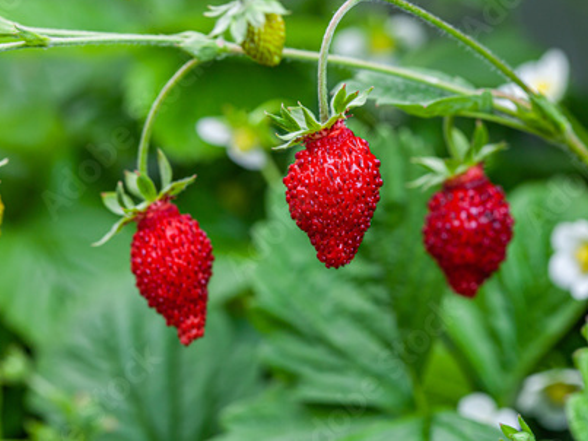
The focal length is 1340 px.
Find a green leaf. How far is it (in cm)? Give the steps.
Pixel: (404, 238)
Edge pixels: (387, 127), (419, 373)
Span in pixels = √((419 - 387)² + (373 - 127)²) = 248 px
Real span ≈ 4.2 cm
Depth = focal length × real span / span in pixels = 1340 × 4.2 / 248 = 22.7 cm
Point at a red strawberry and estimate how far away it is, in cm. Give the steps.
Pixel: (334, 192)
Edge pixels: (333, 266), (337, 121)
Span in pixels = √((337 - 333)² + (266 - 121)²) = 145 px
Real span ≈ 1.8 cm
Depth = focal length × real span / span in pixels = 1340 × 1.8 / 145 = 16.6 cm
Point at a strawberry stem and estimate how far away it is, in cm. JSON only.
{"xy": [326, 56], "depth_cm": 16.2}
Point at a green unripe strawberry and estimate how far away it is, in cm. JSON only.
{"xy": [266, 40], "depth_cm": 17.2}
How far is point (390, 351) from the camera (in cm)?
23.2
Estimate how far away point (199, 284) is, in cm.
18.2
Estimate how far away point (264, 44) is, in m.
0.172
